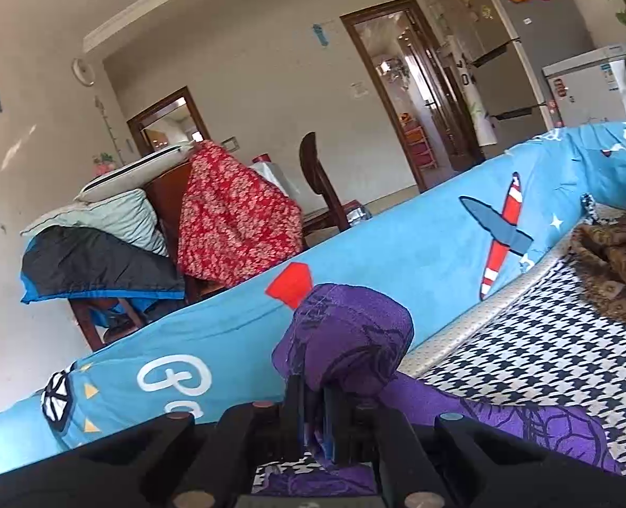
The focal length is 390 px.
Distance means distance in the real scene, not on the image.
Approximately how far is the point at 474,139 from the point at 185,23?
318.9cm

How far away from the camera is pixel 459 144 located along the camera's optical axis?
394.1cm

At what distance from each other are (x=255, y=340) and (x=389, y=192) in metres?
3.595

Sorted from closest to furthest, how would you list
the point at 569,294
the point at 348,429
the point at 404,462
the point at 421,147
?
the point at 404,462 → the point at 348,429 → the point at 569,294 → the point at 421,147

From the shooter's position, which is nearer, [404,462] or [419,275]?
[404,462]

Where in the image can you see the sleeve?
(348, 334)

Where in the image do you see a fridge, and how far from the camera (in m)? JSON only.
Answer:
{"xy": [516, 61], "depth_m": 1.664}

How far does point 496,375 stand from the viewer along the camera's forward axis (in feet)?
1.179

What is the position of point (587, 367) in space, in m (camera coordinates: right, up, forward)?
(0.266, -0.102, 0.298)

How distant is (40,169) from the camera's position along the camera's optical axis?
1.598 metres

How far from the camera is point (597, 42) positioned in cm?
153.8

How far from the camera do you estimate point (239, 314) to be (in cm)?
44.4

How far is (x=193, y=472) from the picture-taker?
6.0 cm

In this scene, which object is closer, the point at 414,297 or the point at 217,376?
the point at 217,376

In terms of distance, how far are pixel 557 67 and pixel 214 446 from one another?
2.072m

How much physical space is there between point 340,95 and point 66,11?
263.1cm

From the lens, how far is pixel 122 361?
41.4 centimetres

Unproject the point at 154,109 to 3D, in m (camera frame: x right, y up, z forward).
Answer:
(-1.616, 1.538, 3.645)

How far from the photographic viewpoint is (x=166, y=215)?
1.268 m
